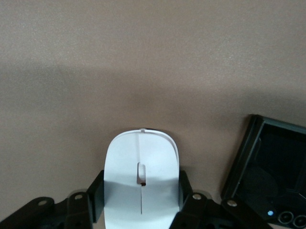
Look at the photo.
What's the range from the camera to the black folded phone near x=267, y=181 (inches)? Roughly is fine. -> 6 inches
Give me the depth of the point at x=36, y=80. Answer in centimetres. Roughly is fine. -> 14 centimetres
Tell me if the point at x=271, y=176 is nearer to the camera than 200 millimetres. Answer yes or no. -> yes
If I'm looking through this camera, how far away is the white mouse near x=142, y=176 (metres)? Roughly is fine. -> 0.13 metres
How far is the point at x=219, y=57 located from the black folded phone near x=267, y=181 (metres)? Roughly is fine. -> 0.10 metres
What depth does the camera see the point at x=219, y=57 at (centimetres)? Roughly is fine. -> 14 centimetres
